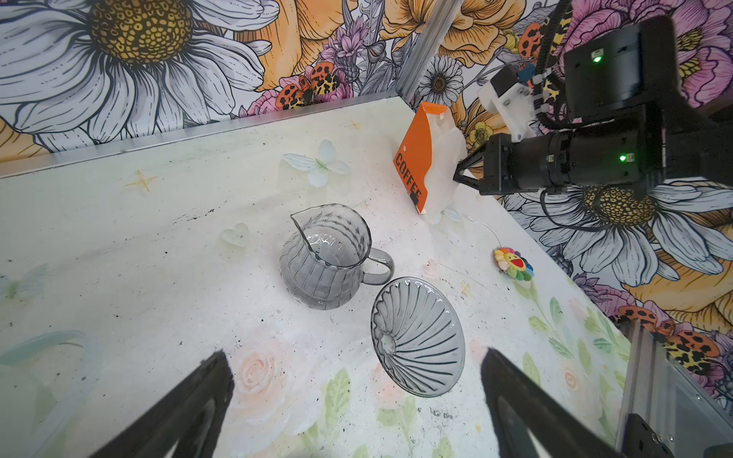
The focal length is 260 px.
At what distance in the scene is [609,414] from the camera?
400mm

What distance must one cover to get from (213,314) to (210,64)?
327 millimetres

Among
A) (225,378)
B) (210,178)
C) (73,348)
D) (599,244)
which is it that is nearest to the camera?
(225,378)

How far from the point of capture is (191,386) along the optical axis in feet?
0.241

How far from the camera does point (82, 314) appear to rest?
25.0 cm

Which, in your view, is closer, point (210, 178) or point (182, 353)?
point (182, 353)

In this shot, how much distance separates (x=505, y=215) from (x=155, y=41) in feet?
2.170

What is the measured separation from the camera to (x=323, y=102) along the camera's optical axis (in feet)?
1.884

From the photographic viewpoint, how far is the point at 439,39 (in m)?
0.621

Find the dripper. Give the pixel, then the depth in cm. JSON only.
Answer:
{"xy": [420, 336], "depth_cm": 31.3}

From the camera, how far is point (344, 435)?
0.272 meters

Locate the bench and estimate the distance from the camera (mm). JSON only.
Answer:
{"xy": [159, 237], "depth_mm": 309}

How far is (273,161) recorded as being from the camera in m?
0.425

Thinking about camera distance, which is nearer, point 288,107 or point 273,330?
point 273,330

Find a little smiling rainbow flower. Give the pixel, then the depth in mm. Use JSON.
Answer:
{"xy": [514, 264], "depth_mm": 470}

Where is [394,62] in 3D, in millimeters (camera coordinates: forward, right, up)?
(641, 93, 368)

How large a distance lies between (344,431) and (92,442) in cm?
21.6

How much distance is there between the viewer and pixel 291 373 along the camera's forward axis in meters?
0.284

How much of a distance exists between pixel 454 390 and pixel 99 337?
1.300ft

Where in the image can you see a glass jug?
(325, 262)

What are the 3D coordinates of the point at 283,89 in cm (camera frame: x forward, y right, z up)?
(48.9, -14.1, 23.2)
